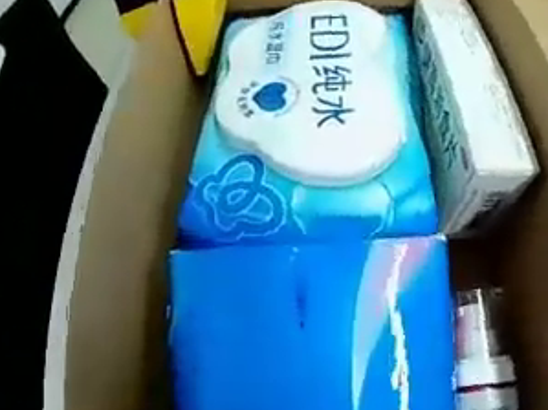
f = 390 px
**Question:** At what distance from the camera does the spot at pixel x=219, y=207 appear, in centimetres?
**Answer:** 14.2 centimetres.

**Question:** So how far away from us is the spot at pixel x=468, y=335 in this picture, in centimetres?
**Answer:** 12.9 centimetres.

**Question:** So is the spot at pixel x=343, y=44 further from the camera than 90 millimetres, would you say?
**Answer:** Yes.

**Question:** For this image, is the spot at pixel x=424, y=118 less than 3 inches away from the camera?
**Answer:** No.

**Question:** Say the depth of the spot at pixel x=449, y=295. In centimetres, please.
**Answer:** 10.9 centimetres.

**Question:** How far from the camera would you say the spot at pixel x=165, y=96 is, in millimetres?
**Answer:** 163 millimetres.

